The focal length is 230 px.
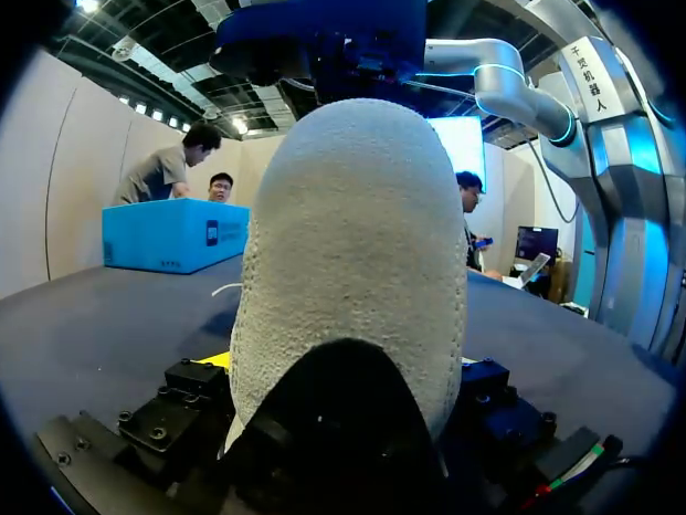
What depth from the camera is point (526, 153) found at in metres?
2.491

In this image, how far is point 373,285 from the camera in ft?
0.213

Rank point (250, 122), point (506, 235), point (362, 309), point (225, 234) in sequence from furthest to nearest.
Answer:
point (250, 122), point (506, 235), point (225, 234), point (362, 309)

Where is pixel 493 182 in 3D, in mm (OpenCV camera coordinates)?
(1605, -798, 2031)

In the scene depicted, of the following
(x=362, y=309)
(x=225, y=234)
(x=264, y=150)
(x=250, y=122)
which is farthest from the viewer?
(x=250, y=122)

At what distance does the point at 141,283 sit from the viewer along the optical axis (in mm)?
277

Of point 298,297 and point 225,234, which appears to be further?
point 225,234

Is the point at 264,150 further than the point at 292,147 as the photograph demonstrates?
Yes

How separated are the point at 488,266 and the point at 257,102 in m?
5.630

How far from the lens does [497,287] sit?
37.9 centimetres

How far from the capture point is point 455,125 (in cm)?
151.8

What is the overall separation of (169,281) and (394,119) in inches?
15.72

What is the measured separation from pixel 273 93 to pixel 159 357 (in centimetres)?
538.9

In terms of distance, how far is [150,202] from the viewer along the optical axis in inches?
13.06

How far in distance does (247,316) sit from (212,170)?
9.262 feet

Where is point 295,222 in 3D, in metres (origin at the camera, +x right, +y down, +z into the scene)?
(-0.015, -0.011, 0.071)

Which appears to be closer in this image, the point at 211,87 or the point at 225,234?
the point at 225,234

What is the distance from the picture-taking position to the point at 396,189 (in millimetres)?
71

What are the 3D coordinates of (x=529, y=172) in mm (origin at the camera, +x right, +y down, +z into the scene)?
(2359, -1071, 2101)

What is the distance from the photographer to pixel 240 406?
0.207 feet

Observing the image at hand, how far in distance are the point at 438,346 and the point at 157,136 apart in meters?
2.631

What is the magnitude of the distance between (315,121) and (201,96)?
19.239ft

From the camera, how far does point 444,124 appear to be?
157.7 cm
